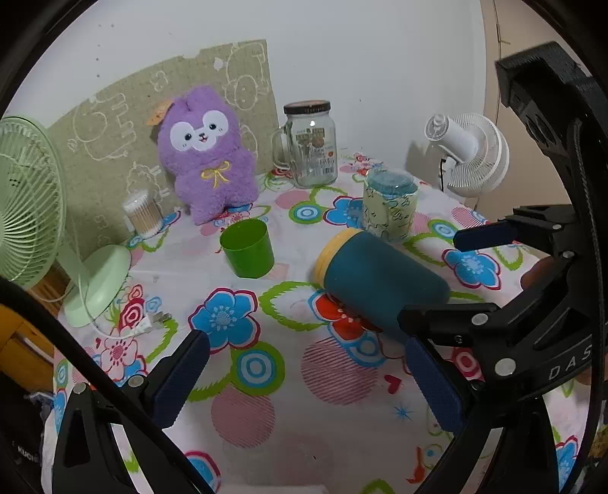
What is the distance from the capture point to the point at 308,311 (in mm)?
217

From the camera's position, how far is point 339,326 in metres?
0.203

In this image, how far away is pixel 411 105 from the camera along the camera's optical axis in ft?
1.798

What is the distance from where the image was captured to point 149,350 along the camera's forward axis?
0.647 feet

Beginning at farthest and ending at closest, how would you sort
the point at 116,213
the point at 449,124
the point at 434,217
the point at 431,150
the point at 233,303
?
the point at 431,150, the point at 449,124, the point at 116,213, the point at 434,217, the point at 233,303

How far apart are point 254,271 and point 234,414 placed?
146 mm

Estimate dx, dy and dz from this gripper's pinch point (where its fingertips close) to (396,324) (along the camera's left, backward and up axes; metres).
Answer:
(-0.069, -0.031, -0.010)

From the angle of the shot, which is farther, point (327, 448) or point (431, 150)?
point (431, 150)

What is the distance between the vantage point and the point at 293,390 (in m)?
0.167

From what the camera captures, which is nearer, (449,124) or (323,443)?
(323,443)

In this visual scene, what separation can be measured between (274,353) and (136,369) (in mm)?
157

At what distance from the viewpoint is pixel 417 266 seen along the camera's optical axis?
6.90 inches

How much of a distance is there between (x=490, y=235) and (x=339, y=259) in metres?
0.126

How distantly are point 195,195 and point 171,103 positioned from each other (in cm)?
16.6

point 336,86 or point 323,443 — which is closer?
point 323,443

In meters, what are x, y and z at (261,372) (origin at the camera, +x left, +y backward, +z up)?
(0.037, -0.180, -0.091)

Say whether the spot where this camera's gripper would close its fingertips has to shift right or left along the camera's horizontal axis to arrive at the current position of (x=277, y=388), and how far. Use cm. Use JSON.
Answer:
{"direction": "left", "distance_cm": 2.3}

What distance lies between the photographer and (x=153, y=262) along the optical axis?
0.976 feet

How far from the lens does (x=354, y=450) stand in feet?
0.418

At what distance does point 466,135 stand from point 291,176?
1.731ft

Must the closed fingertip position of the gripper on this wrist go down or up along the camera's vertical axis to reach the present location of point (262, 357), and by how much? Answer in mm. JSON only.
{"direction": "down", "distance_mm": 46}

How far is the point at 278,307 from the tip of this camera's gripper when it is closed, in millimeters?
98

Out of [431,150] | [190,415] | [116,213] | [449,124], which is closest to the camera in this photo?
[190,415]

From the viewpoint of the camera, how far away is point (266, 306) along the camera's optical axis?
22.6 cm

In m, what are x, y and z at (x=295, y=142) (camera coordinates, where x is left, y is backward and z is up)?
(0.015, -0.322, 0.187)

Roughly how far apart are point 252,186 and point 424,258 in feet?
0.912

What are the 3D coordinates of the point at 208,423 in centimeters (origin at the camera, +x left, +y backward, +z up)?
(8.1, -14.8, -13.1)
